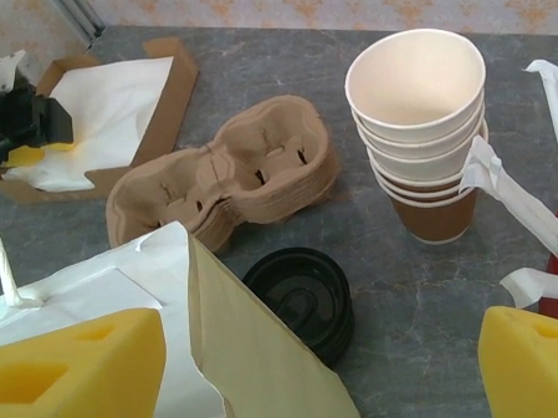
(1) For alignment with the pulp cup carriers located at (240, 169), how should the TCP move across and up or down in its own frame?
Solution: left 2.9 in, down 5.6 in
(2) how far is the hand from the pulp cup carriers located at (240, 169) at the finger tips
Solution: 14.2 in
